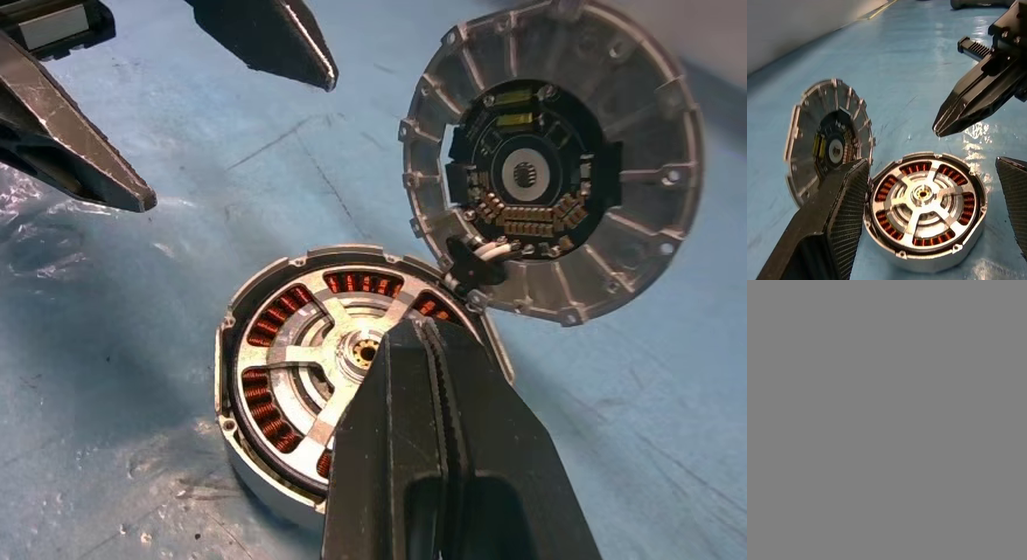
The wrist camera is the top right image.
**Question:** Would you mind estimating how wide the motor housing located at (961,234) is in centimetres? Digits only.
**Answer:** 8.6

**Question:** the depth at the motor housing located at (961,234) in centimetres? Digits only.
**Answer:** 15.4

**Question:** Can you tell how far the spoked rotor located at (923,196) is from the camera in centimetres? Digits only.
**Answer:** 18.1

